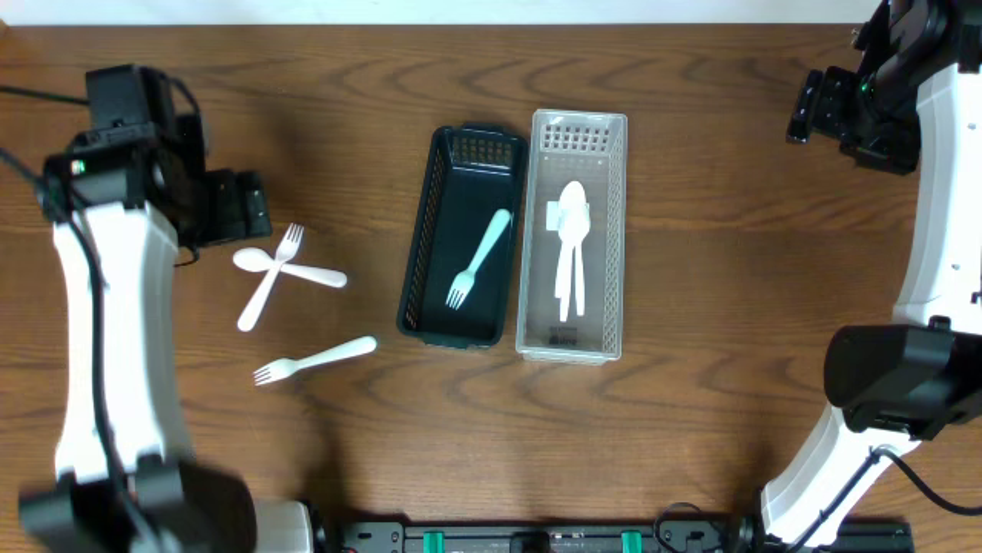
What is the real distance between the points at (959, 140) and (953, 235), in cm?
6.4
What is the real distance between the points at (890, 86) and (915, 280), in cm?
17.7
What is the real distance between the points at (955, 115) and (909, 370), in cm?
17.2
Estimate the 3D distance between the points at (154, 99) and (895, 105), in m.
0.596
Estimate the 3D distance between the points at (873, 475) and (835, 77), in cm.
35.6
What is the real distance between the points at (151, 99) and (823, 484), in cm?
64.0
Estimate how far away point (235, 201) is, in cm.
66.0
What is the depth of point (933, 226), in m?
0.473
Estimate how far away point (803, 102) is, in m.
0.668
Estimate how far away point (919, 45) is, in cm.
48.9
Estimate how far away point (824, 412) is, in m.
0.591
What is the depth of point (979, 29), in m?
0.463
